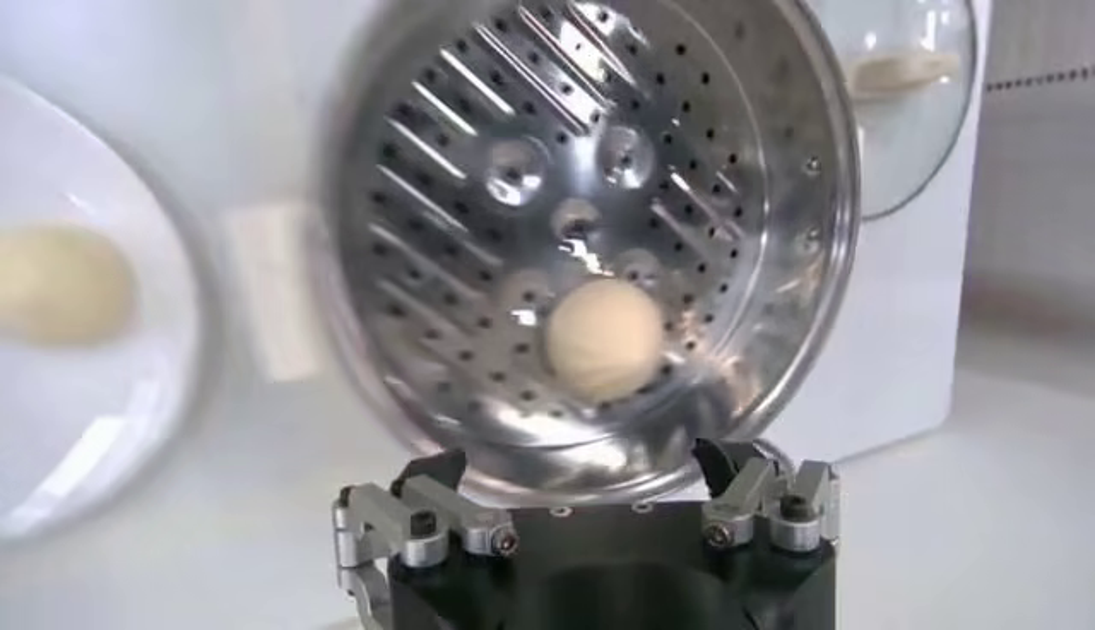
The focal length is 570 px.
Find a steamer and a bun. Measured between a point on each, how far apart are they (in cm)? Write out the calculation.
Steamer: pixel (582, 223), depth ~ 34.6 cm
Bun: pixel (599, 336), depth ~ 32.3 cm
Difference in the image plane ~ 6.9 cm
Depth difference = 34.6 - 32.3 = 2.3 cm
Total distance = sqrt(difference in the image plane**2 + depth difference**2) = sqrt(6.9**2 + 2.3**2) = 7.3 cm
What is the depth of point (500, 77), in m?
0.310
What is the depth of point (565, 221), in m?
0.342
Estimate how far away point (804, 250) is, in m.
0.361
